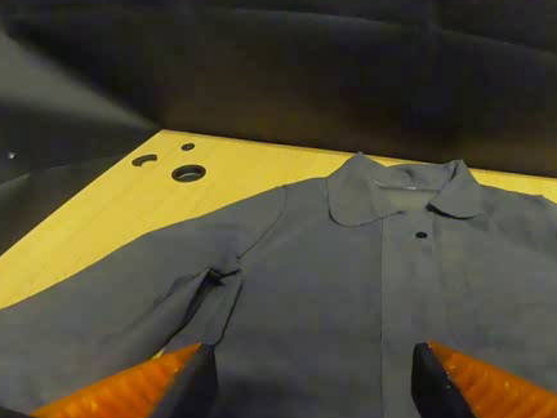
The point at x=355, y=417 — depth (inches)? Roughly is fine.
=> 11 inches
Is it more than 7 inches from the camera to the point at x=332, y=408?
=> yep
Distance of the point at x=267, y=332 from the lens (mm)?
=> 364 millimeters
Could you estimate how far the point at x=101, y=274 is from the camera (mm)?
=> 427 millimeters
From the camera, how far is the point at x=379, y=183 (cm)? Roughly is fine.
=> 58 centimeters
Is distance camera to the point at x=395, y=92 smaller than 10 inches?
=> nope
